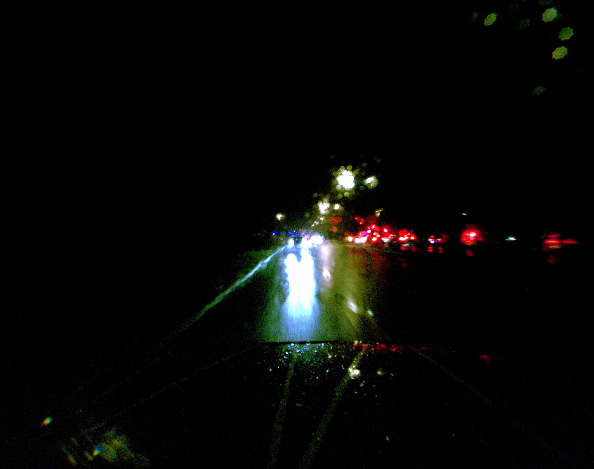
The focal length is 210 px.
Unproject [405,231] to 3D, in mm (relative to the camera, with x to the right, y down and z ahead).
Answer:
(28804, -1467, 55853)

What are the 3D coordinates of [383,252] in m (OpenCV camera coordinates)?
(7.91, 1.45, 19.29)

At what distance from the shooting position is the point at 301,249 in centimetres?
2234

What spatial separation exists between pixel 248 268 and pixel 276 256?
8403 millimetres

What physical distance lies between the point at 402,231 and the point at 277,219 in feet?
114

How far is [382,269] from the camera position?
33.0ft

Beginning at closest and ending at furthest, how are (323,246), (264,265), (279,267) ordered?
(279,267) → (264,265) → (323,246)

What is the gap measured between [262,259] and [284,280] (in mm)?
6097

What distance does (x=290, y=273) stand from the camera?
9484 millimetres

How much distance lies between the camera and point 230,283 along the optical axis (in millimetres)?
6930

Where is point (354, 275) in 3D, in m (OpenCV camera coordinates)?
(2.37, 1.62, 8.75)

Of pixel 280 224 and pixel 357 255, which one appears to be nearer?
pixel 357 255

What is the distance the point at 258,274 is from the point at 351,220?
45.5 meters

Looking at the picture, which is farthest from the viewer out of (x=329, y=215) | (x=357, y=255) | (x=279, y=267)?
(x=329, y=215)

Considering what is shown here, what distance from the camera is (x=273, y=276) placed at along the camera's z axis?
9088mm

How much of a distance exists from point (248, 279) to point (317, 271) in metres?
3.27

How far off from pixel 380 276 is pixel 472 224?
179 feet

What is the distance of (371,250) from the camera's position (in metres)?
22.7

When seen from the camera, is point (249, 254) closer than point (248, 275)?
No

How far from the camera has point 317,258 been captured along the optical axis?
1553cm

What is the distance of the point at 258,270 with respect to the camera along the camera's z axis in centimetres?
1064

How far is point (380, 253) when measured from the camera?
62.0ft

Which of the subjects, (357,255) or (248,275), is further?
(357,255)
